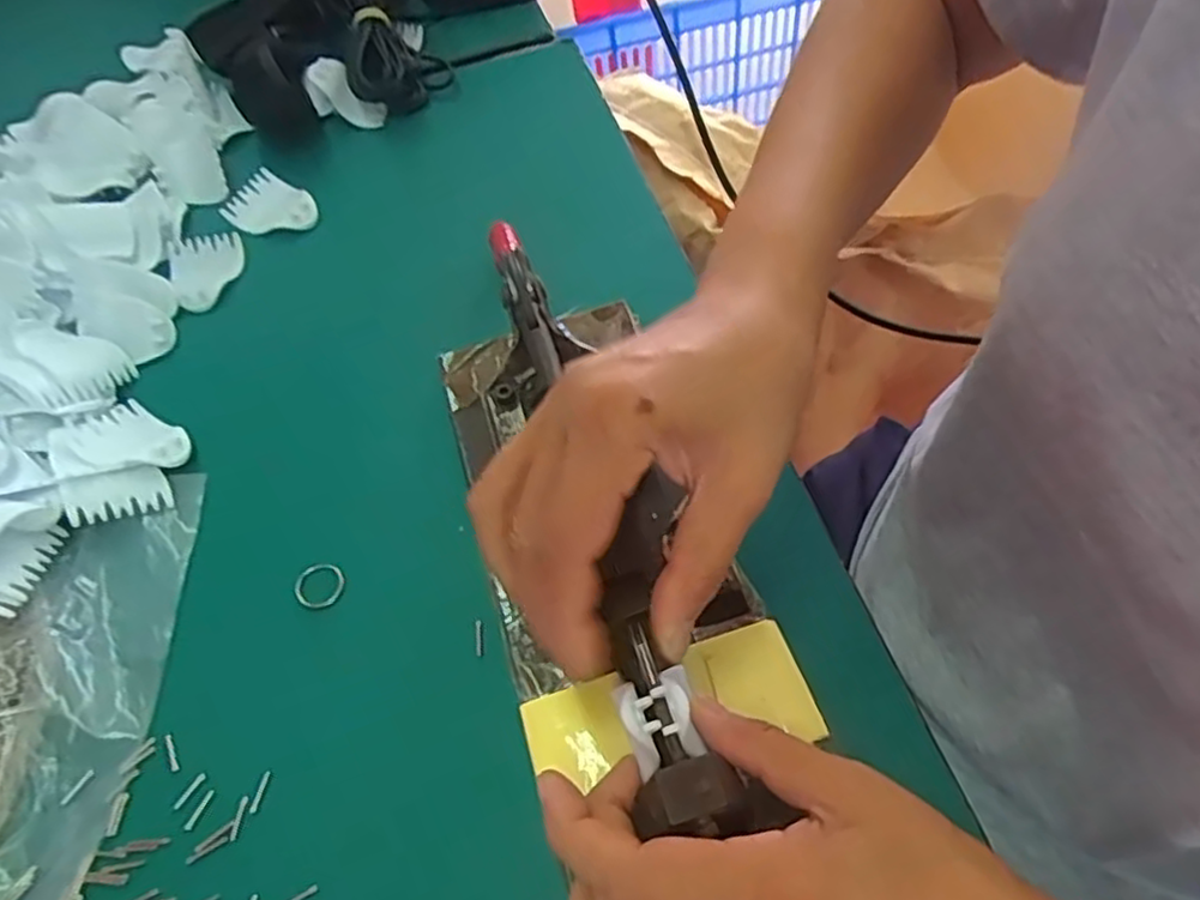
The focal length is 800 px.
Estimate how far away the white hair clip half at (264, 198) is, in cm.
45.4
